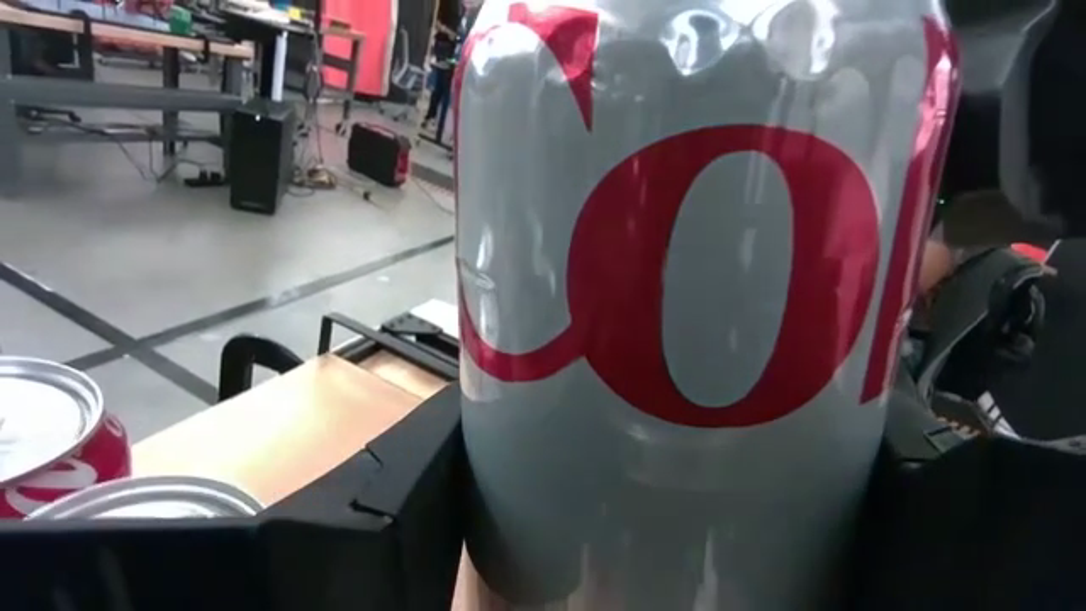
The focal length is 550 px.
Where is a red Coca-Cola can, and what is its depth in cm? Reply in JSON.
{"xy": [65, 452], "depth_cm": 12.6}
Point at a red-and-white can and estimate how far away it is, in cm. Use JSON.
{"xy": [703, 138], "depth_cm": 5.5}
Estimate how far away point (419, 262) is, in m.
3.231
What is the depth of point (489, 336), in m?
0.070
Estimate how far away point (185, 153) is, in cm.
353.2
